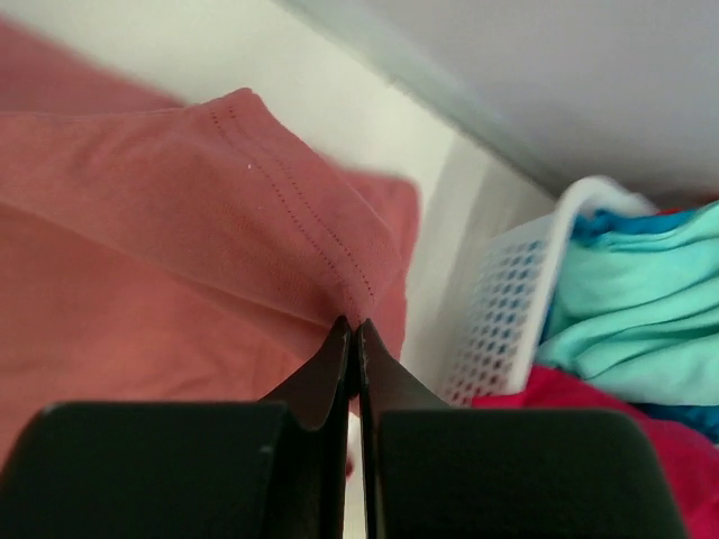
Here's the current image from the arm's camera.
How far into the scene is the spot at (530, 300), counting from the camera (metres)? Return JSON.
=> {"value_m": 0.272}
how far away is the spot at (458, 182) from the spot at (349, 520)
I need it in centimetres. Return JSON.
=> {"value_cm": 31.6}
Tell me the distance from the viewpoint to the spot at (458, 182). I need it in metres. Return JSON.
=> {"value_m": 0.359}
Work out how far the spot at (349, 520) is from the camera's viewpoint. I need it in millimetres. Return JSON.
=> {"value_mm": 76}
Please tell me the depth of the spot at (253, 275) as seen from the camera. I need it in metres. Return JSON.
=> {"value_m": 0.156}
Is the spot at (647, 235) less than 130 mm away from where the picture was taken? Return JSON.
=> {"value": false}
